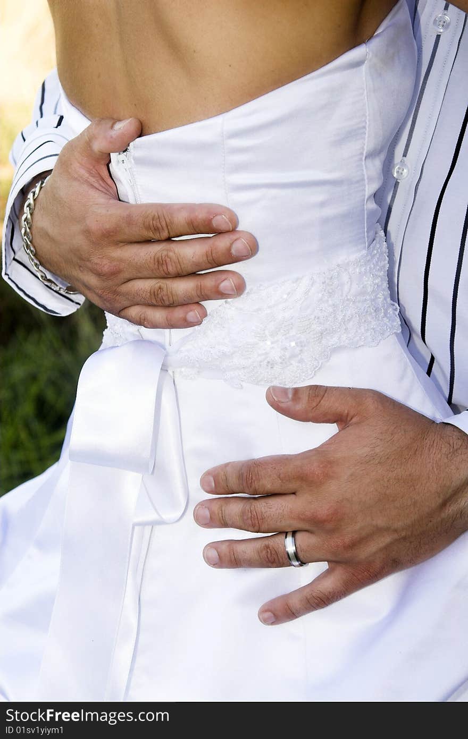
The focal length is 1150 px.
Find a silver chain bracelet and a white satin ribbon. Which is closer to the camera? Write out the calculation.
Silver chain bracelet: pixel (28, 241), depth ≈ 96.2 cm
White satin ribbon: pixel (108, 515), depth ≈ 79.8 cm
Compare the depths: 79.8 < 96.2
Closer to the camera: white satin ribbon
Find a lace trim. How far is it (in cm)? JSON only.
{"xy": [287, 325], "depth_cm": 78.6}
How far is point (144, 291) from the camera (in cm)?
82.7
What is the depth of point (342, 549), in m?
0.769
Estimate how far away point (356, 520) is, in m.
0.770
